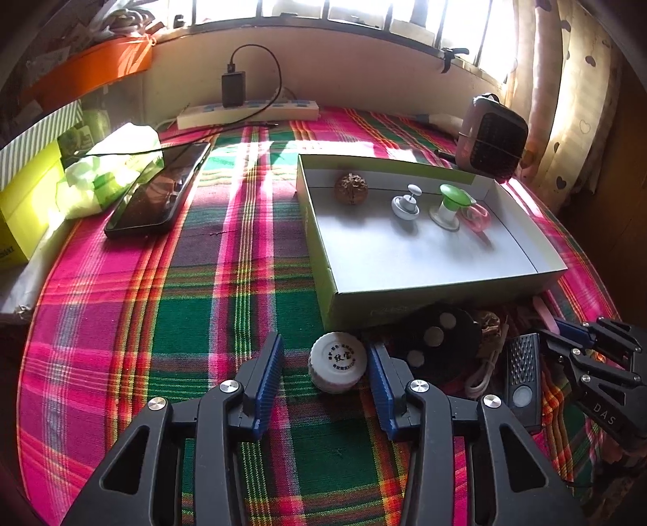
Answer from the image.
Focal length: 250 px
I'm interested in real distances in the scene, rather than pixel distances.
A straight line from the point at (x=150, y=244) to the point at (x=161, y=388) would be 0.12 m long.
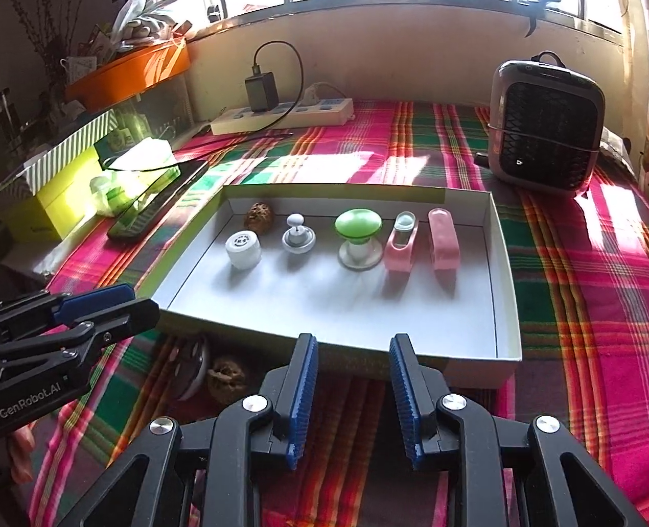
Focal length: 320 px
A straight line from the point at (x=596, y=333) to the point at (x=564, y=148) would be 0.17 m long.
